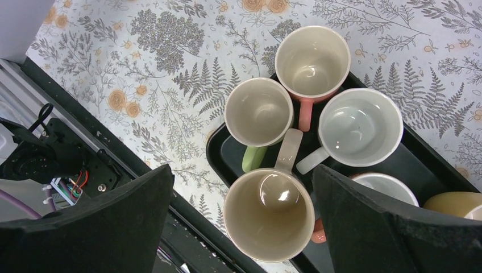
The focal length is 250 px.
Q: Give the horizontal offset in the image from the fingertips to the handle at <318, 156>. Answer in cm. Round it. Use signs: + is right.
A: +9
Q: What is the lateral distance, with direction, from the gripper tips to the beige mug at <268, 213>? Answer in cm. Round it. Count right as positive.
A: +3
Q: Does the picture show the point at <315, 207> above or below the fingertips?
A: below
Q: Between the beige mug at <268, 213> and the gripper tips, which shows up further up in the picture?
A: the gripper tips
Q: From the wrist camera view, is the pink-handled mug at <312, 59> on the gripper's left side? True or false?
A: false
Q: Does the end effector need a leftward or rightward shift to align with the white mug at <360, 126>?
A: right
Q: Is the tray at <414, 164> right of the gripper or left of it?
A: right
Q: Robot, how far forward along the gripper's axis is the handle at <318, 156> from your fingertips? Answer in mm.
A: 88
